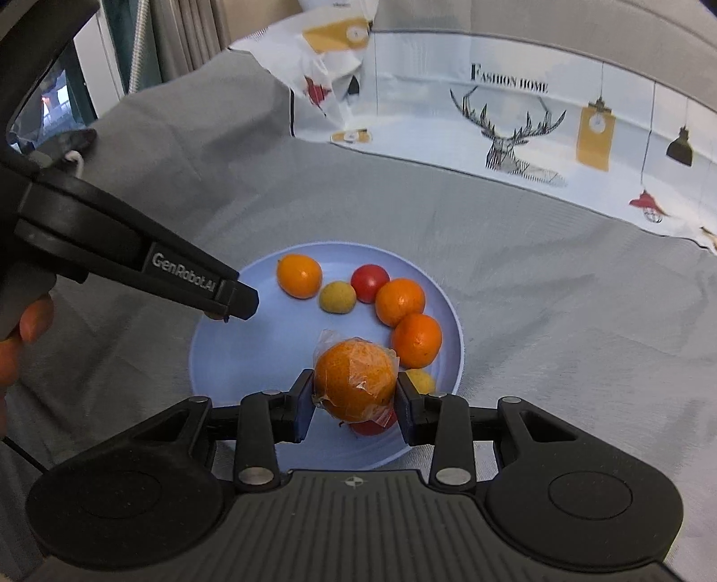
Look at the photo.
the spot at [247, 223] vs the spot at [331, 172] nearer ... The spot at [247, 223]
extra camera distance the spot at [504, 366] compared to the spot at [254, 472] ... 17cm
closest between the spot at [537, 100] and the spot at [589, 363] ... The spot at [589, 363]
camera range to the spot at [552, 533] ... 4cm
